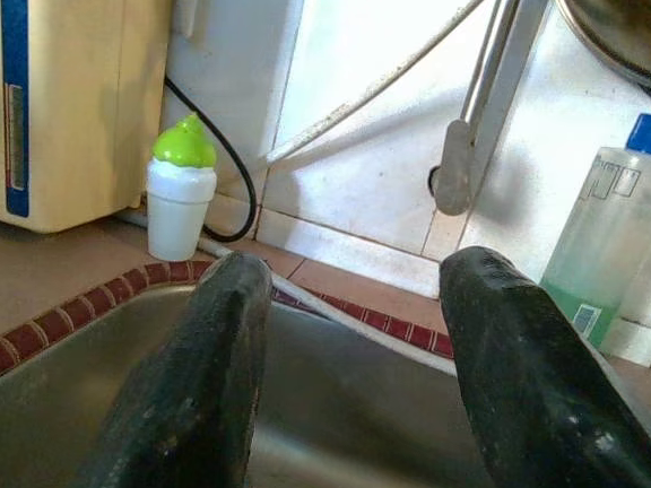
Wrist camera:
[request] Give the depth of the tap at pixel (461, 163) relative to the camera.
(1) 20.8 centimeters
(2) 52.8 centimeters
(3) 13.1 centimeters
(4) 33.2 centimeters
[reply] (4) 33.2 centimeters
[request] Give the depth of the green-capped bottle at pixel (180, 198) relative to the camera.
(1) 34.4 centimeters
(2) 101.8 centimeters
(3) 59.2 centimeters
(4) 20.0 centimeters
[reply] (1) 34.4 centimeters
[request] Give the depth of the surface at (373, 374) relative to the camera.
(1) 35.7 centimeters
(2) 17.2 centimeters
(3) 24.8 centimeters
[reply] (1) 35.7 centimeters
[request] Give the depth of the surface at (297, 432) relative to the camera.
(1) 81.8 centimeters
(2) 38.5 centimeters
[reply] (2) 38.5 centimeters
[request] Give the depth of the surface at (388, 42) relative to the camera.
(1) 24.7 centimeters
(2) 38.5 centimeters
[reply] (2) 38.5 centimeters
[request] Give the depth of the surface at (192, 157) relative to the camera.
(1) 33.9 centimeters
(2) 54.5 centimeters
[reply] (1) 33.9 centimeters
[request] distance camera the surface at (607, 345)
(1) 40.7 centimeters
(2) 142.2 centimeters
(3) 76.1 centimeters
(4) 21.8 centimeters
[reply] (1) 40.7 centimeters
[request] farther from camera: the surface at (494, 273) or the surface at (165, 72)?
(1) the surface at (165, 72)
(2) the surface at (494, 273)
[reply] (1) the surface at (165, 72)
